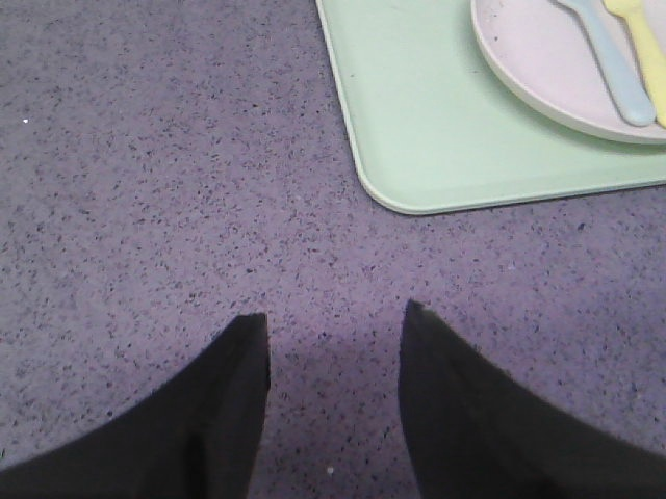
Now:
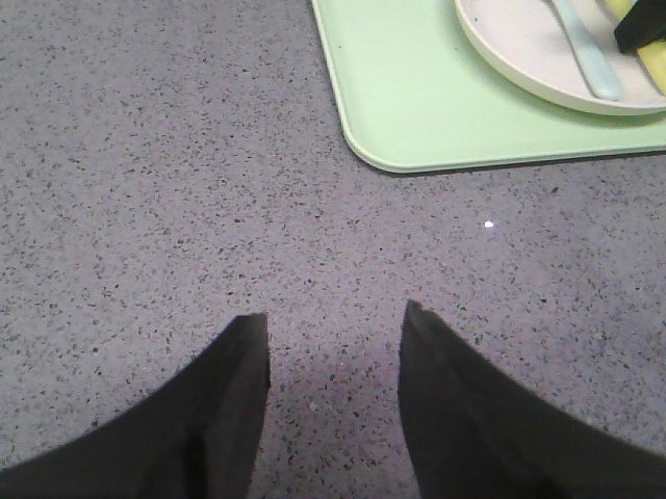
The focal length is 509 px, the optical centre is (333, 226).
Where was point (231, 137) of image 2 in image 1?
[241, 179]
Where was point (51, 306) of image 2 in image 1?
[64, 370]
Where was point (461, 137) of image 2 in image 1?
[480, 171]
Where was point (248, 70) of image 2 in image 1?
[258, 105]
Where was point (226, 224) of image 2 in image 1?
[238, 275]
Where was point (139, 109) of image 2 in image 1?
[149, 153]
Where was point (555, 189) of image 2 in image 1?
[581, 225]
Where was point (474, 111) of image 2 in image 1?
[493, 141]
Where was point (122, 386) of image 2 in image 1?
hidden
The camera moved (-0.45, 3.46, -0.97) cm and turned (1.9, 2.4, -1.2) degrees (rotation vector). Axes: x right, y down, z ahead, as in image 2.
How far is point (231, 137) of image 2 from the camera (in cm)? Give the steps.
In image 1: (241, 179)
Lens distortion: small
Corrected for the turn = (241, 179) rotated by (-1.9, -2.4, 1.2) degrees = (220, 194)
Parallax in y = 194 - 137 = 57 px
Pixels from centre = 194 - 226 = -32 px
Depth = (focal length * move down - pixels from centre * move ahead) / parallax = (509 * 3.46 - (-32) * (-0.97)) / 57 = (1761.14 - 31.04) / 57 = 1730.1 / 57 = 30.4 cm
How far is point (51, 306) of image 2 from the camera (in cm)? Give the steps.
In image 1: (64, 370)
Lens distortion: small
Corrected for the turn = (64, 370) rotated by (-1.9, -2.4, 1.2) degrees = (30, 386)
Parallax in y = 386 - 306 = 80 px
Pixels from centre = 386 - 226 = 160 px
Depth = (focal length * move down - pixels from centre * move ahead) / parallax = (509 * 3.46 - 160 * (-0.97)) / 80 = (1761.14 - (-155.2)) / 80 = 1916.34 / 80 = 24.0 cm
